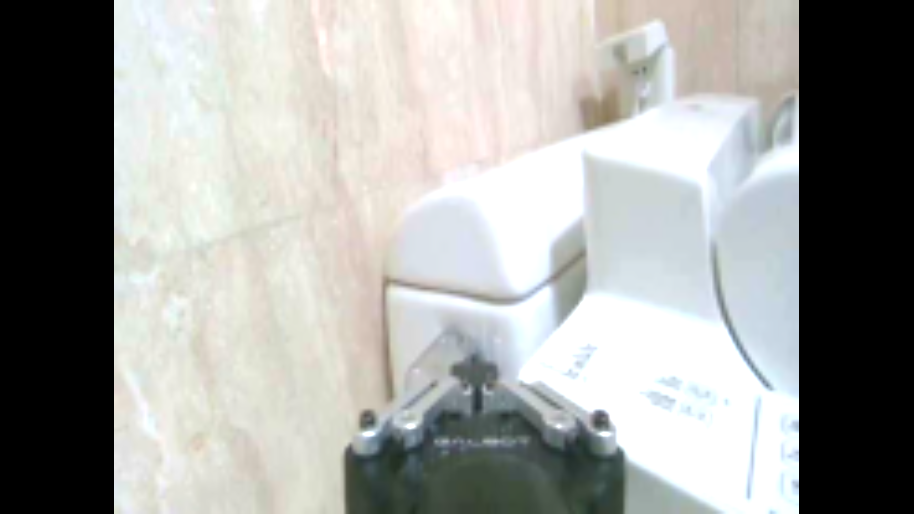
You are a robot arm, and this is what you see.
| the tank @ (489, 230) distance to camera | 24 centimetres |
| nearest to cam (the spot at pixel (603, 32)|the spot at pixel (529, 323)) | the spot at pixel (529, 323) |
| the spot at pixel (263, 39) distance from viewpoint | 27 centimetres |
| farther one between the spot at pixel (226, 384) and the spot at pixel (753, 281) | the spot at pixel (226, 384) |
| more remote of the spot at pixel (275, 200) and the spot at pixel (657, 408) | the spot at pixel (275, 200) |
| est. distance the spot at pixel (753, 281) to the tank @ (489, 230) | 15 centimetres |
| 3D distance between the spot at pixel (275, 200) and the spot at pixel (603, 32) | 75 centimetres |
